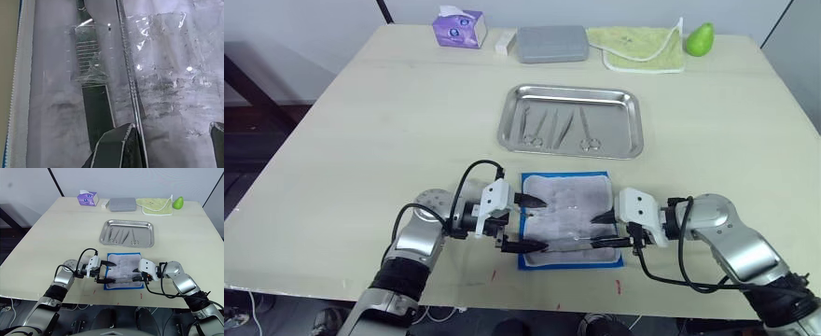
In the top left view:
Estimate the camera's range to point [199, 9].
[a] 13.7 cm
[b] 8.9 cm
a
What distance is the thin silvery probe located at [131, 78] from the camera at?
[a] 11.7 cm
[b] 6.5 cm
a
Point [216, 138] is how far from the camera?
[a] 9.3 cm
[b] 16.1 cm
a
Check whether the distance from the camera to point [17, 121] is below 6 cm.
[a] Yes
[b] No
b
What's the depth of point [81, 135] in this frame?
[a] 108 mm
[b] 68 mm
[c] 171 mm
a
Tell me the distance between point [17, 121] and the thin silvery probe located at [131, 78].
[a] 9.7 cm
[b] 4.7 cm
b
